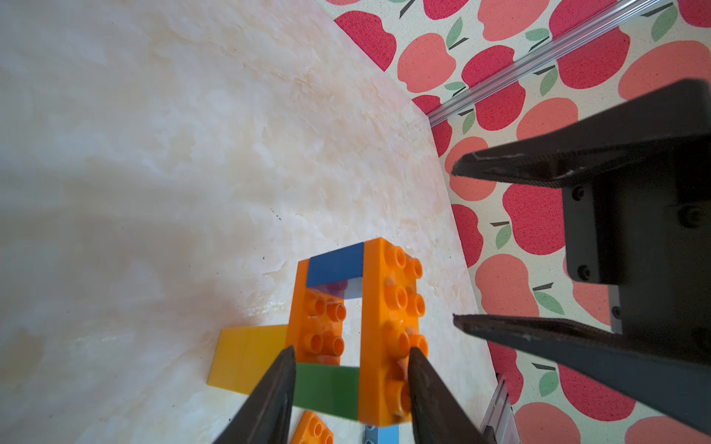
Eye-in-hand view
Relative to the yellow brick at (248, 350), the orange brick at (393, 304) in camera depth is closer.
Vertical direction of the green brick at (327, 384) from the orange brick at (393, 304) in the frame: down
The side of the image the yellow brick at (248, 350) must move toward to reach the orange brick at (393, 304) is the right.
